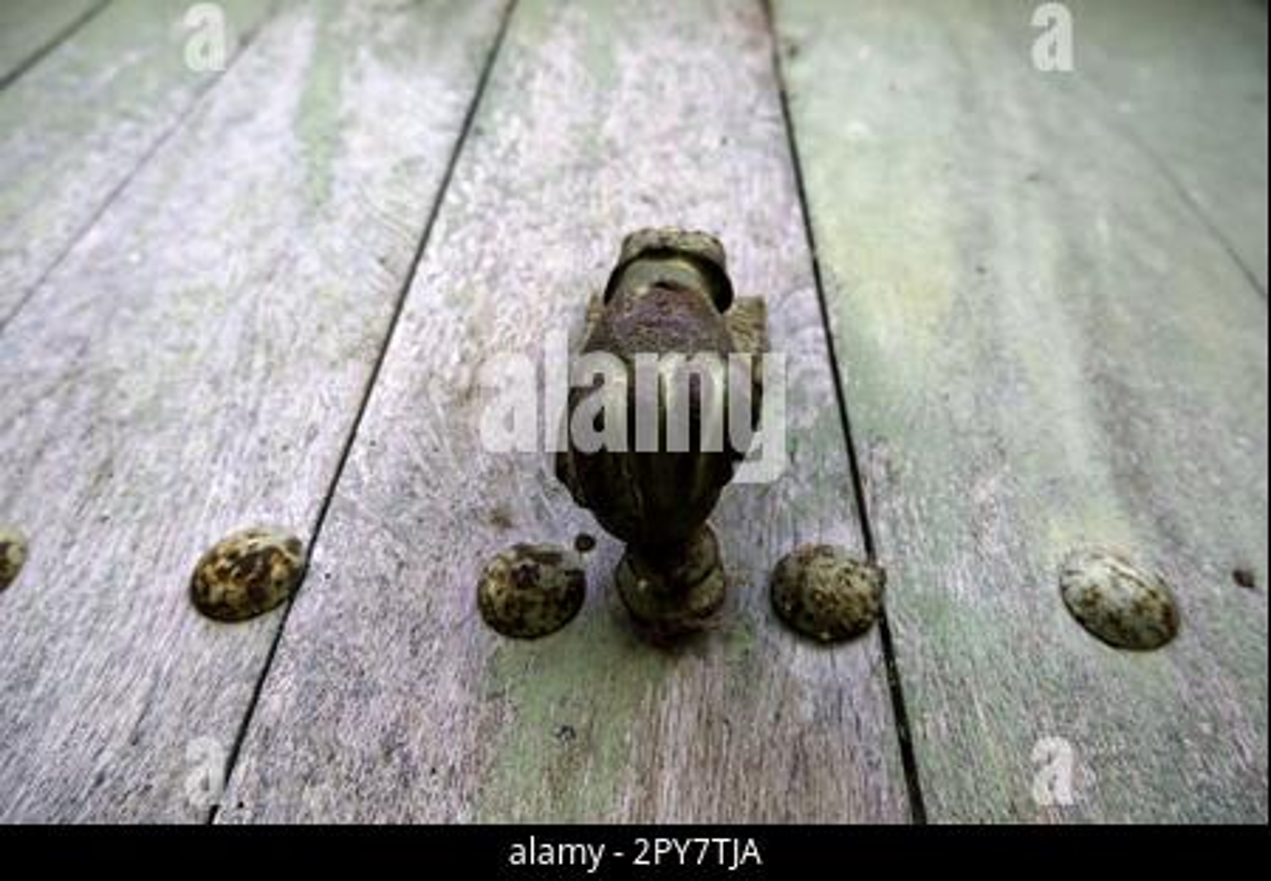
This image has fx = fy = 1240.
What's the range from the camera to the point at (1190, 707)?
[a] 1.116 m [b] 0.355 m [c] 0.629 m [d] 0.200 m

b

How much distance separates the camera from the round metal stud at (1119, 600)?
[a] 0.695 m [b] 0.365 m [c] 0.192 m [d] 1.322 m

b

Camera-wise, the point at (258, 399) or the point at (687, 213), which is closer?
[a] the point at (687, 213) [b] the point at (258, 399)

b

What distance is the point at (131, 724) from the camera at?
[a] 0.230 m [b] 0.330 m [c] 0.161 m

b

